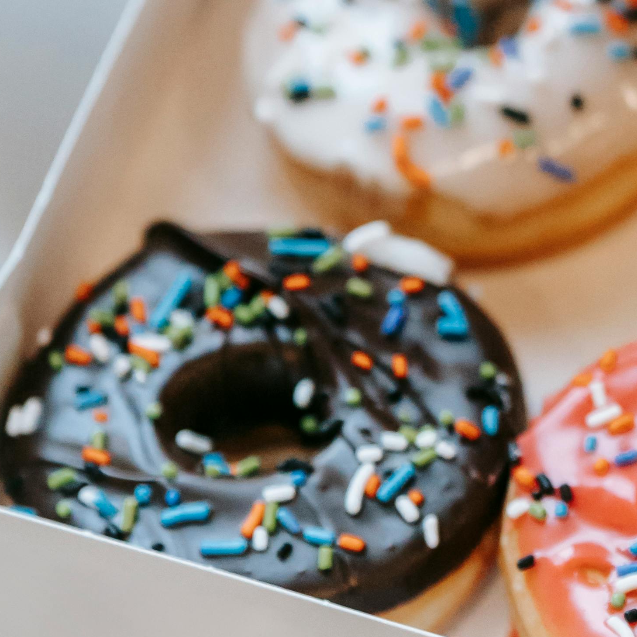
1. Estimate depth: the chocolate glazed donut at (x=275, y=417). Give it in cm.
56 cm
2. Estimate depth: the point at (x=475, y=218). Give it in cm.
56 cm
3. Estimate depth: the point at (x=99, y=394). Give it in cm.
53 cm
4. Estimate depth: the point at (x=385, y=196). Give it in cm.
56 cm
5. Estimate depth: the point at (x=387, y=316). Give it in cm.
54 cm
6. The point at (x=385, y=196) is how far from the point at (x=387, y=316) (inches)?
1 in
